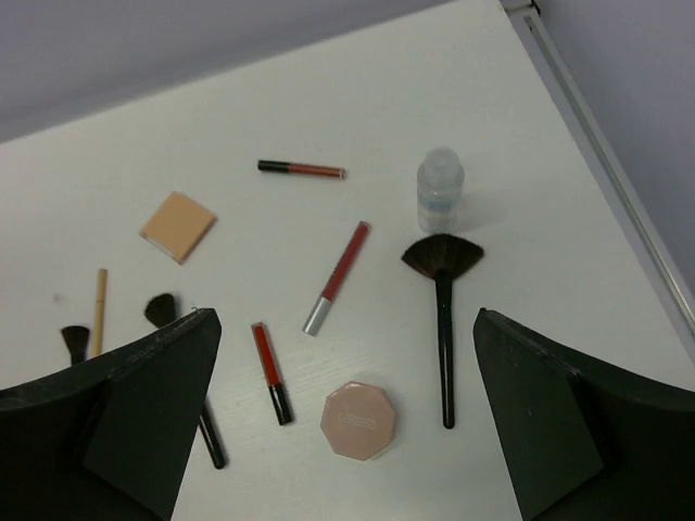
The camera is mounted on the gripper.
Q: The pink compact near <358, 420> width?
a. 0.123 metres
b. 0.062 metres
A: b.
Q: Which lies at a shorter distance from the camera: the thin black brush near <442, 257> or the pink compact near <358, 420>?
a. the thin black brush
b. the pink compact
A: b.
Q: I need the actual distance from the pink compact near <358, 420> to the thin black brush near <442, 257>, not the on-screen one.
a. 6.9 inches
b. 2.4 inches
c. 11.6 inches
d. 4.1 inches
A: a.
